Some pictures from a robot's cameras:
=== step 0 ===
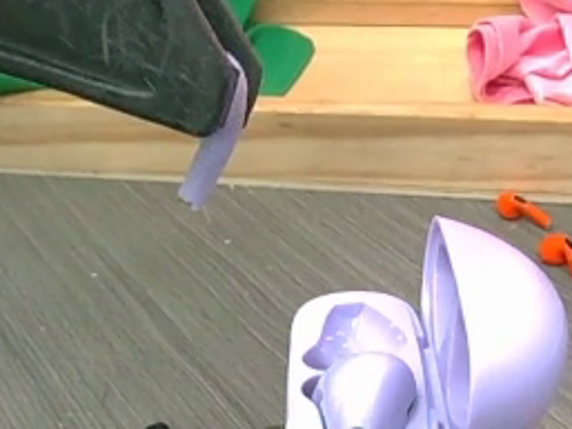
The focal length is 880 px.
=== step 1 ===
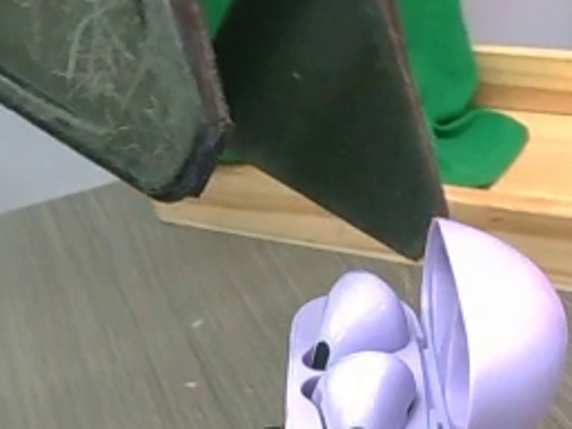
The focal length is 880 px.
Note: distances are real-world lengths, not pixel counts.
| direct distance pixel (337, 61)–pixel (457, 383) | 104 mm |
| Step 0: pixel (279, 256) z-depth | 469 mm |
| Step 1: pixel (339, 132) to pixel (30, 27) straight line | 88 mm |
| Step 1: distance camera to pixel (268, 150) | 207 mm |
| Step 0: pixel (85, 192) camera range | 548 mm |
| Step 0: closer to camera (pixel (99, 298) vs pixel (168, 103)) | pixel (168, 103) |
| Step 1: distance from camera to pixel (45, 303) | 573 mm |
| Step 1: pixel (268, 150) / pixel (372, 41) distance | 35 mm |
